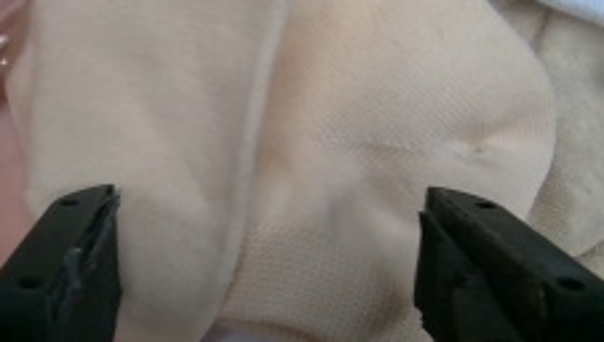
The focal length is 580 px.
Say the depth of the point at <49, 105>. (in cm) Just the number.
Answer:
9.6
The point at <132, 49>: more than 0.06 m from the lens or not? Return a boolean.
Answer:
True
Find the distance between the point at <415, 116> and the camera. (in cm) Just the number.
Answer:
11.1
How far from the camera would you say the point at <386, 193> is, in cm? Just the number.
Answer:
10.2
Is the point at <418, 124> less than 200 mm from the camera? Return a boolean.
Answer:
True
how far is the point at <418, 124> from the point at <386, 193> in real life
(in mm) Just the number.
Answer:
15
